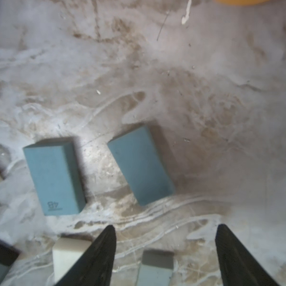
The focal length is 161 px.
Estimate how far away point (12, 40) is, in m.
0.08
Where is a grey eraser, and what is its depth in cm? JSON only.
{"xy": [157, 264], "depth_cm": 11.9}
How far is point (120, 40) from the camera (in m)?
0.09
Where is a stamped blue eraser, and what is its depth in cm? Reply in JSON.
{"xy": [54, 176], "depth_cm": 9.6}
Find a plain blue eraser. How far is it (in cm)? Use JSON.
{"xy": [142, 164], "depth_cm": 9.4}
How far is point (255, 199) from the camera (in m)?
0.11
